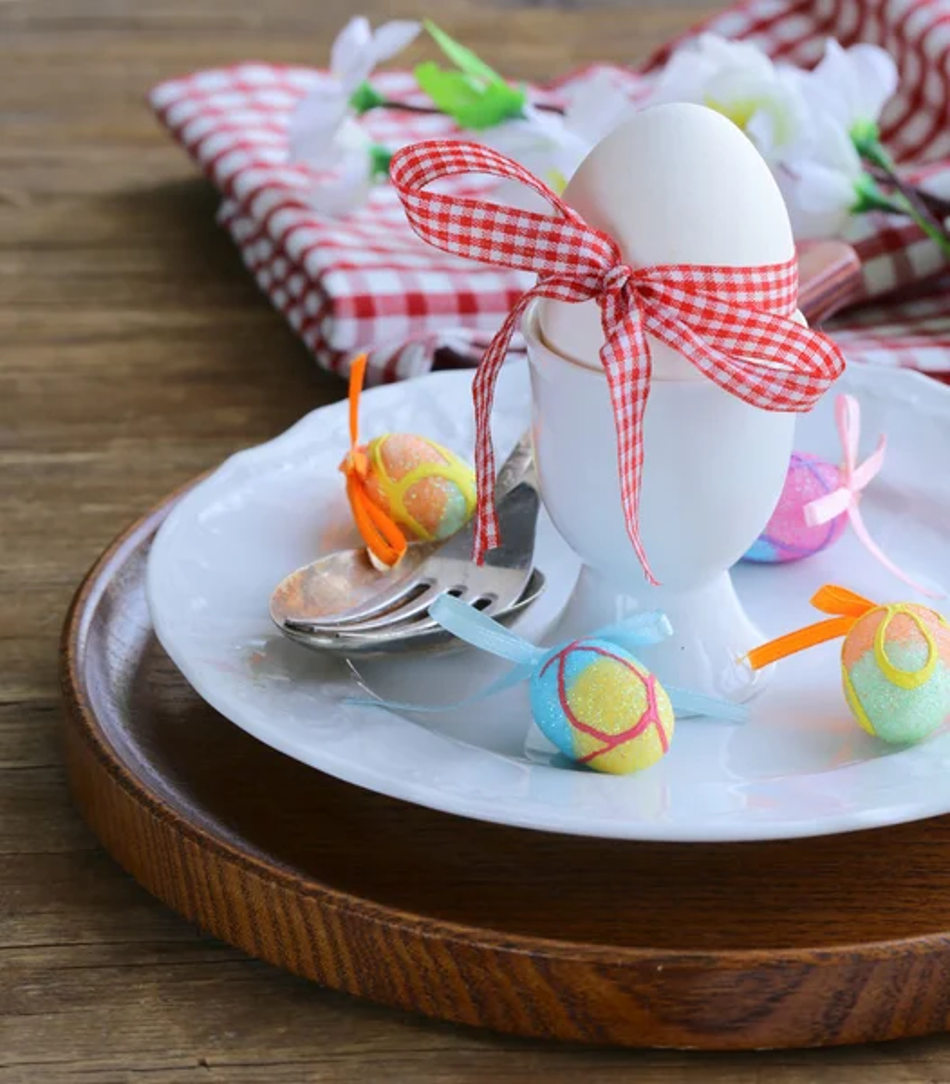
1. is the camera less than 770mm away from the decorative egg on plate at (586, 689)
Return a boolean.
true
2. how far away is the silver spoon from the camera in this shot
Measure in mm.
540
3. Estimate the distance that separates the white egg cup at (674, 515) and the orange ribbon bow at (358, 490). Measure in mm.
91
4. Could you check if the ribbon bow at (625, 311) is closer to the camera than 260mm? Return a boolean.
false
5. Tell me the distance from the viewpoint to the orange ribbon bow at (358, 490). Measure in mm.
568
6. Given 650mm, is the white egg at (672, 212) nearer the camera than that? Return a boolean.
true
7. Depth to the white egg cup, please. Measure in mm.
502
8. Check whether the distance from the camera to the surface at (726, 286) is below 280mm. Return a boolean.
false
